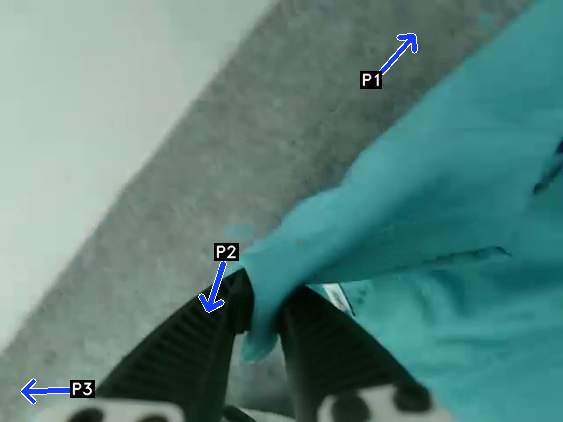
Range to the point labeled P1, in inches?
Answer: ~11.0 in
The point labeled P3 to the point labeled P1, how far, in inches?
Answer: ~20.6 in
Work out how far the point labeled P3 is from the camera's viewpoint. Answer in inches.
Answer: ~17.3 in
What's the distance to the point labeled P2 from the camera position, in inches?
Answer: ~4.3 in
